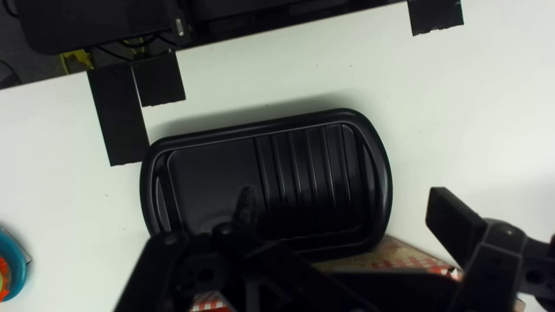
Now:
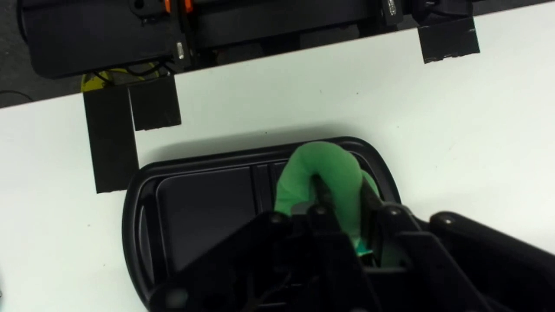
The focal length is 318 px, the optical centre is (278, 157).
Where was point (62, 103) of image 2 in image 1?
[67, 82]
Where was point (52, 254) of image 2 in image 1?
[75, 223]
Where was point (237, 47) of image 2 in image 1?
[232, 18]
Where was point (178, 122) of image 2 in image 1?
[183, 97]
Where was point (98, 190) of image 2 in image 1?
[111, 164]
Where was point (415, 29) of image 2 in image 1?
[405, 3]
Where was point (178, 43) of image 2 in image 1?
[177, 20]
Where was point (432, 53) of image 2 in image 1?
[420, 26]
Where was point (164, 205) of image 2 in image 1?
[176, 175]
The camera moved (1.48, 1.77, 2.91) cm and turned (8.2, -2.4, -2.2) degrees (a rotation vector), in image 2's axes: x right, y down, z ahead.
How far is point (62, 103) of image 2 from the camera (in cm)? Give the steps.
Same point in image 1: (67, 82)
Lens distortion: small
Without the rotation = (67, 82) rotated by (-8.2, 2.4, 2.2) degrees = (92, 123)
Parallax in x = 92 - 62 = 30 px
Pixels from centre = 92 - 278 = -186 px
Depth = (focal length · move right - pixels from centre · move ahead) / parallax = (318 · 1.48 - (-186) · 2.91) / 30 = (470.64 - (-541.26)) / 30 = 1011.9 / 30 = 33.7 cm
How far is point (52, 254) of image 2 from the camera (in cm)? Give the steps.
Same point in image 1: (75, 223)
Lens distortion: small
Without the rotation = (75, 223) rotated by (-8.2, 2.4, 2.2) degrees = (83, 262)
Parallax in x = 83 - 52 = 31 px
Pixels from centre = 83 - 278 = -195 px
Depth = (focal length · move right - pixels from centre · move ahead) / parallax = (318 · 1.48 - (-195) · 2.91) / 31 = (470.64 - (-567.45)) / 31 = 1038.09 / 31 = 33.5 cm
